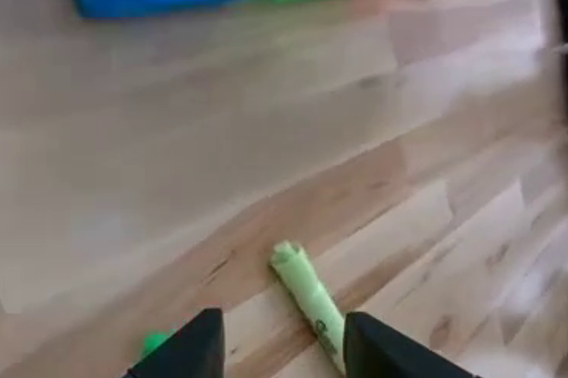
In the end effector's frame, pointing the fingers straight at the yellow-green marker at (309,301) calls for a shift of 2.3 centimetres right and 6.2 centimetres down.
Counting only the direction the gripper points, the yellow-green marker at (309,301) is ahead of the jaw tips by 14.6 centimetres.
